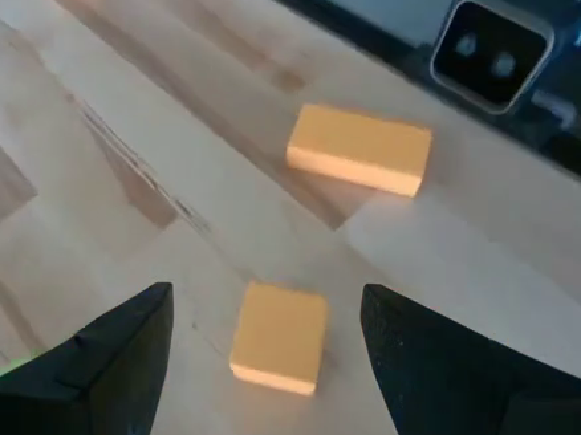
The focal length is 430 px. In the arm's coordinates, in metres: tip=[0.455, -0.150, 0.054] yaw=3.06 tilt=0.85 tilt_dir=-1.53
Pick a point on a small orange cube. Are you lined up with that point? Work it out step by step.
Small orange cube: at (279, 336)
Where the gripper would land if lowered straight down: (283, 343)
Offset right in the picture ~ -0.001 m
Offset up in the picture ~ 0.003 m
Picture right, in the arm's axes = (cos(yaw), sin(yaw)) = (cos(3.06), sin(3.06)) = (-0.997, 0.082)
Picture up, in the arm's axes = (-sin(yaw), cos(yaw)) = (-0.082, -0.997)
Move = offset right * picture right + offset up * picture up = -0.001 * (-0.997, 0.082) + 0.003 * (-0.082, -0.997) = (0.001, -0.003) m
Goal = tip + move = (0.455, -0.150) + (0.001, -0.003) = (0.456, -0.153) m
Length of the move = sqrt(0.001**2 + (-0.003)**2) = 0.003 m
Lined up (within 0.02 m)? 0.003 < 0.02, so yes
